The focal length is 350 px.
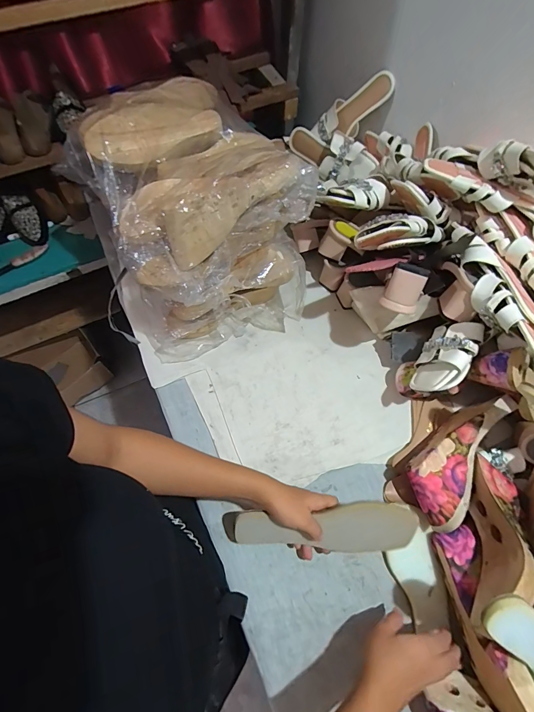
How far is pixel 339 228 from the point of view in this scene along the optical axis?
2.103 feet

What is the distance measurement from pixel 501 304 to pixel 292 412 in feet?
1.128

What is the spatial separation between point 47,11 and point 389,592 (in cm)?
114.7

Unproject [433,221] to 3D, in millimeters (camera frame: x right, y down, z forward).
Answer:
(288, -232, 597)

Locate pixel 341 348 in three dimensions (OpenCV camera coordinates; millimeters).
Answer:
(144, -15, 666)

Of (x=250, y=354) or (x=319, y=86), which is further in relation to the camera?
(x=319, y=86)

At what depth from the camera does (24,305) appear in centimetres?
128.2

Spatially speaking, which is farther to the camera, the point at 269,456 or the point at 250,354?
the point at 250,354

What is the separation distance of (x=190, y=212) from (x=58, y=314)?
1.096 meters

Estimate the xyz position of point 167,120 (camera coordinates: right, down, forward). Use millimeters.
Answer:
(-153, -364, 535)

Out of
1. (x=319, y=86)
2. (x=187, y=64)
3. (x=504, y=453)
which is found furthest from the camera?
(x=319, y=86)

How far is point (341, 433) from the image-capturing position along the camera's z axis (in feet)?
1.919

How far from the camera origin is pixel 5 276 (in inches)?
35.80

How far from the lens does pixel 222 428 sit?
58.9cm

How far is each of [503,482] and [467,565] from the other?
0.125m

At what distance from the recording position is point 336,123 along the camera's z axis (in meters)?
0.816

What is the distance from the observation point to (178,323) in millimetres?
599

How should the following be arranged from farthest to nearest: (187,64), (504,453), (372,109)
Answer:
(187,64)
(372,109)
(504,453)

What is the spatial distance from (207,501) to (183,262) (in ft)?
1.177

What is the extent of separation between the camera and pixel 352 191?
60.3 centimetres

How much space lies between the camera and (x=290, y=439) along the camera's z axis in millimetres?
578

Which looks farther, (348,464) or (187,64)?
(187,64)

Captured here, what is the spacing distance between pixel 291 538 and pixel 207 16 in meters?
1.320
